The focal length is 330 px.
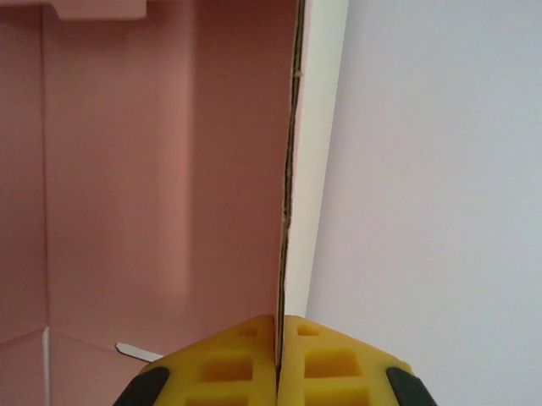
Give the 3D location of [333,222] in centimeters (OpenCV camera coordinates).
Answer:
(10.1, 3.4, 55.5)

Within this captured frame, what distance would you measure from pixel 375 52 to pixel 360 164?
0.547 ft

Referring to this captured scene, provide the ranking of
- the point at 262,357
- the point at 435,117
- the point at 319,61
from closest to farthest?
the point at 262,357, the point at 319,61, the point at 435,117

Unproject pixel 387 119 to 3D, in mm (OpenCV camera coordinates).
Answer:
(172, -124, 495)

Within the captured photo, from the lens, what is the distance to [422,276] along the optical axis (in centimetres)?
50.3

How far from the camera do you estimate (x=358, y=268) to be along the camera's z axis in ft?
1.795

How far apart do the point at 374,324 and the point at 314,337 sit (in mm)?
526

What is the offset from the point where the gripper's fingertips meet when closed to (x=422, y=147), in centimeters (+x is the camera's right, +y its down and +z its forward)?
(21.7, -11.6, 38.6)

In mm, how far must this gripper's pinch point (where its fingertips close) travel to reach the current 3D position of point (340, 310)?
515

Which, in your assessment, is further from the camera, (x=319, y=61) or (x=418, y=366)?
(x=418, y=366)

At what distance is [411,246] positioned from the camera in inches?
19.86

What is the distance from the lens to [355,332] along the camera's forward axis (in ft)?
1.852

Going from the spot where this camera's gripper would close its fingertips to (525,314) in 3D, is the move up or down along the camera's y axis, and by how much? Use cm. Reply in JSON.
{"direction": "down", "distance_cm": 11.7}

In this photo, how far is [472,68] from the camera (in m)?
0.438

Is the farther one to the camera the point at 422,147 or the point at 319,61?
the point at 422,147

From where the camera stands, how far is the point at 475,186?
455 mm

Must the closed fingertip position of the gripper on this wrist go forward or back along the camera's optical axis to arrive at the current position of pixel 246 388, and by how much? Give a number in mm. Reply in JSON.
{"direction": "back", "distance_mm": 35}

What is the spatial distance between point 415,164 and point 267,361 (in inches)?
18.83

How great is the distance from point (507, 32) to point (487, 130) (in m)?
0.122

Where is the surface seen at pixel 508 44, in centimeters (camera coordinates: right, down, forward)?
(30.1, -20.2, 41.8)

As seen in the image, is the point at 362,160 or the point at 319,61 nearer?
the point at 319,61

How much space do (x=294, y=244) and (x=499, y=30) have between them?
38.1 centimetres

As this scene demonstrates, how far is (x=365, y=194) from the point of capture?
1.724ft

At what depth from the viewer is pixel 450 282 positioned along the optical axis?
0.486 metres

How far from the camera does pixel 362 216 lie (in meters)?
0.533

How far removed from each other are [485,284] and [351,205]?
0.220 meters

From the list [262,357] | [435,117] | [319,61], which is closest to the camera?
[262,357]
